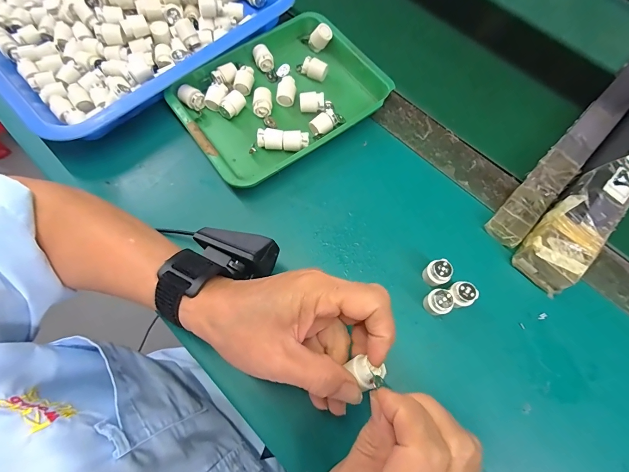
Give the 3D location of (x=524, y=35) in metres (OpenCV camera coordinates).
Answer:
(0.307, -0.293, 0.468)

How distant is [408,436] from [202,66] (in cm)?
39.2

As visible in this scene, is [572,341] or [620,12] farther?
[620,12]

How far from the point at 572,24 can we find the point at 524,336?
77.1cm

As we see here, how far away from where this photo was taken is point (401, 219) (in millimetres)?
331

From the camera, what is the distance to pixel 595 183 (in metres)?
0.31

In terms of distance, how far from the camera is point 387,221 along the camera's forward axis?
1.079 ft

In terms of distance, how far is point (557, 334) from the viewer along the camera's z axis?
28.9 cm

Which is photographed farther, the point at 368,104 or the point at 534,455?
the point at 368,104

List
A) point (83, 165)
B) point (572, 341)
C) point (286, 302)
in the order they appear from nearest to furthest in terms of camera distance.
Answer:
point (286, 302) < point (572, 341) < point (83, 165)

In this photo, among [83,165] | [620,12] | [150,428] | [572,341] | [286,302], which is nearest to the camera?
[286,302]

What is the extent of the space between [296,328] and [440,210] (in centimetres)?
21.7

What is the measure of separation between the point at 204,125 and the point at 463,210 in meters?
0.30

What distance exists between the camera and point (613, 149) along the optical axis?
1.080 ft

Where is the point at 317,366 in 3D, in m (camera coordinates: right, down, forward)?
(0.001, 0.077, 0.189)

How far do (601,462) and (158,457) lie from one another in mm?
339

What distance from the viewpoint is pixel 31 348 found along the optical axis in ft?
0.69

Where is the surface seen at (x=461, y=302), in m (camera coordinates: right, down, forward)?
(0.127, 0.058, 0.278)

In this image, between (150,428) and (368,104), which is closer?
(150,428)

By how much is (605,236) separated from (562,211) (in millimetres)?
43

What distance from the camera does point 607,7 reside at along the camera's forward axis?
634 mm

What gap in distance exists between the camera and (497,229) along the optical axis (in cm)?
31.6

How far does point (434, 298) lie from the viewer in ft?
0.91
